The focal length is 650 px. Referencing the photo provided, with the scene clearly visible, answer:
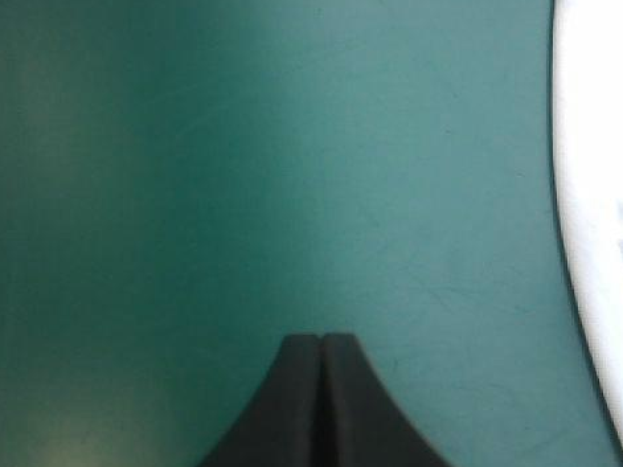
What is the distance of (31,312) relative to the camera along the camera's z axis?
0.358 m

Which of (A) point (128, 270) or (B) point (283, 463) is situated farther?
(A) point (128, 270)

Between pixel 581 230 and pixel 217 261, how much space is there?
0.644 ft

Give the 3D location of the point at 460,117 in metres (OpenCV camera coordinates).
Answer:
(0.086, -0.067, 0.373)

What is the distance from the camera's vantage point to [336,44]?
38.9 cm

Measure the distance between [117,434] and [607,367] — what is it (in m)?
0.251

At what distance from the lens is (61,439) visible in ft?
1.117

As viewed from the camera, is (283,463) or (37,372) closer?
(283,463)

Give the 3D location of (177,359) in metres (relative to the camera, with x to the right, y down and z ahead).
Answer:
(-0.070, 0.066, 0.347)

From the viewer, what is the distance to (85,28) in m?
0.401

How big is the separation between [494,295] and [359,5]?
0.191 metres

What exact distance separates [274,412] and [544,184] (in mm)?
307

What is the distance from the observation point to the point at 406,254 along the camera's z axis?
1.164 ft

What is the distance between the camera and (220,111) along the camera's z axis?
0.383 meters

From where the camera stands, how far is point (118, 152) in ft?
1.244

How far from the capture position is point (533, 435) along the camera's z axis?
32.9 centimetres

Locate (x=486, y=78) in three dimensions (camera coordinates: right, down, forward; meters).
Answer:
(0.102, -0.091, 0.378)

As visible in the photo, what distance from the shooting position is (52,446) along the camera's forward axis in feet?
1.116

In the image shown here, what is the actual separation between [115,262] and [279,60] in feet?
0.497

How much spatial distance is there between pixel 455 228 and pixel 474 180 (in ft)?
0.098
